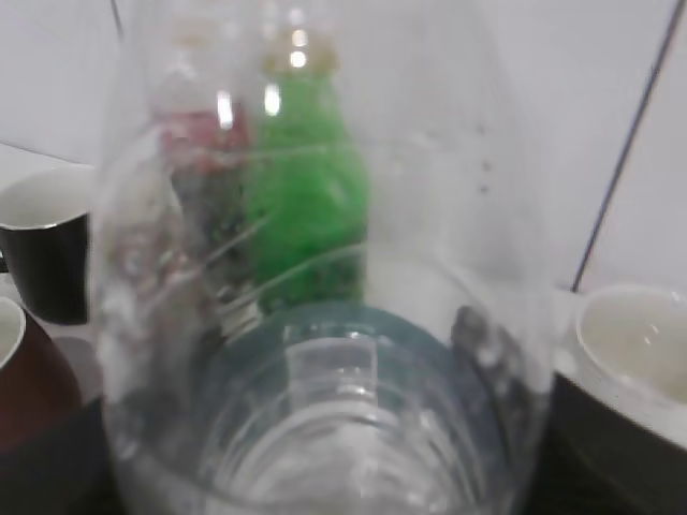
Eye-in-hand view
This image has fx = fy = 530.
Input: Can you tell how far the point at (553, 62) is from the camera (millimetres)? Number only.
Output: 310
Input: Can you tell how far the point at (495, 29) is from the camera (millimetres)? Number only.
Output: 313
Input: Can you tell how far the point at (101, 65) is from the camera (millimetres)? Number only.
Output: 450
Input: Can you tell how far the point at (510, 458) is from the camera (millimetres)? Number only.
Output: 87
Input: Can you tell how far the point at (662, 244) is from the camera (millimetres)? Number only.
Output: 345
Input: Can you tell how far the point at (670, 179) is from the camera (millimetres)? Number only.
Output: 319
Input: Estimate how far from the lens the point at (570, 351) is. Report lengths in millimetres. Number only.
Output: 268
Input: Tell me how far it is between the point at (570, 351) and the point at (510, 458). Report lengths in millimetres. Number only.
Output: 202
